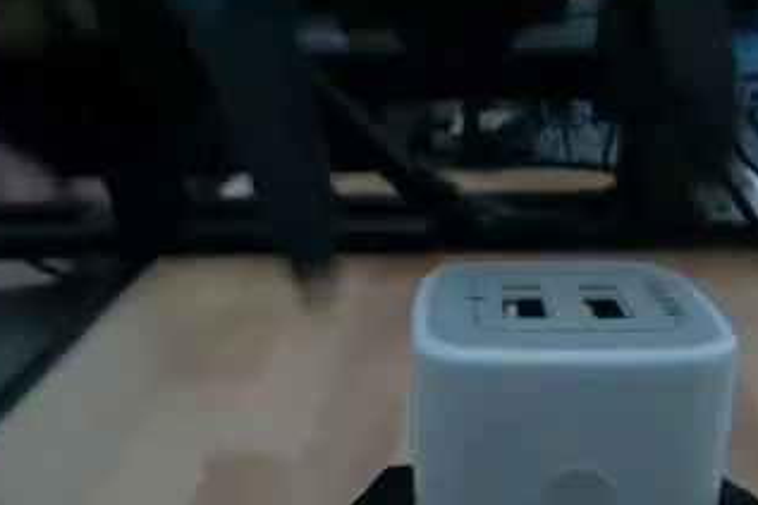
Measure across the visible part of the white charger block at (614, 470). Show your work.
True size ≈ 3.1 cm
Endpoints: (417, 470), (723, 470)
Size in the image = 723 - 417 = 306 px
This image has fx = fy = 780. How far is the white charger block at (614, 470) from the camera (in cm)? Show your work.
Distance = focal length · true size / size in the image = 780 · 3.1 / 306 = 7.9 cm
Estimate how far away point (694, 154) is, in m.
0.091
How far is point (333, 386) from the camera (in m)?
0.417
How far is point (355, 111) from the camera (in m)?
0.519
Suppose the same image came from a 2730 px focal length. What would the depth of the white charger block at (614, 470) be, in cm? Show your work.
Distance = focal length · true size / size in the image = 2730 · 3.1 / 306 = 27.7 cm
